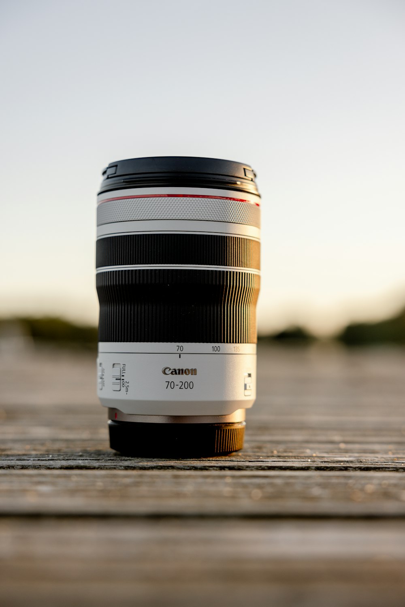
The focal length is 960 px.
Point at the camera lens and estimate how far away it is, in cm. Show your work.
Location: (178, 304)
Endpoints: (176, 454), (178, 158)
Apparent size = √((178 - 176)² + (454 - 158)²) = 296 px
True size ≈ 14.7 cm
Distance = focal length × true size / apparent size = 960 × 14.7 / 296 = 47.7 cm
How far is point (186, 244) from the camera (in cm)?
47.5
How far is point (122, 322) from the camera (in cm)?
48.4
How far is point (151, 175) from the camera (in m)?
0.479
